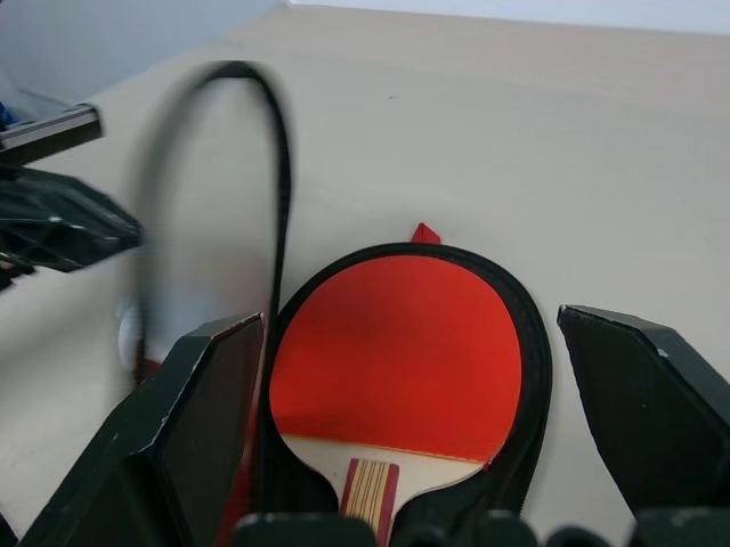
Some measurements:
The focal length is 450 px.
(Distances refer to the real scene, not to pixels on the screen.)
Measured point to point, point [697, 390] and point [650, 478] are 1.8 centimeters apart.
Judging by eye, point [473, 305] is 26.2 centimeters from the camera.
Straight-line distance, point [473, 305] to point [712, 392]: 19.9 centimeters.
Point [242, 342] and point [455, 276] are 20.9 centimeters apart.
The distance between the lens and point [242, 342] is 8.8 centimeters.
